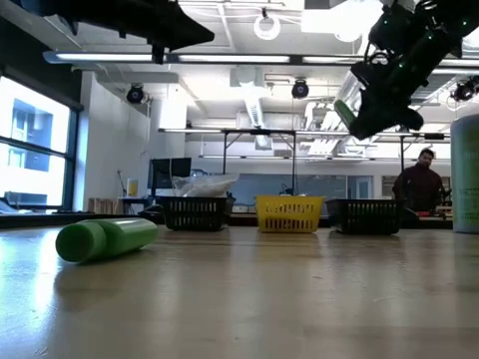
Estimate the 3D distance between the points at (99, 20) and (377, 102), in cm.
44.6
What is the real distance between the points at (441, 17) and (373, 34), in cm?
11.3
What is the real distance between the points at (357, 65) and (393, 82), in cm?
7.2
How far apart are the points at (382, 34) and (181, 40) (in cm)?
34.7
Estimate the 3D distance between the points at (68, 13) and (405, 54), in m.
0.521
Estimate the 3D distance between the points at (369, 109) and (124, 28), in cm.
41.5
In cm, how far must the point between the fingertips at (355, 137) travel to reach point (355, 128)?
2.1
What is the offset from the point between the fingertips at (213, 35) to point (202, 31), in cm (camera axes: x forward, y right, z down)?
-1.8, -1.5, 0.1
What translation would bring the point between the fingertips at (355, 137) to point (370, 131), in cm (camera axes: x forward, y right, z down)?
-0.6, 2.5, -1.0
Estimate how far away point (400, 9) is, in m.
0.570
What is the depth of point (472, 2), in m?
0.487
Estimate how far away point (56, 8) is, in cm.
48.2
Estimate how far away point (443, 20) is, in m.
0.513
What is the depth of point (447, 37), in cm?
51.4
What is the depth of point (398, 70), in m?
0.540
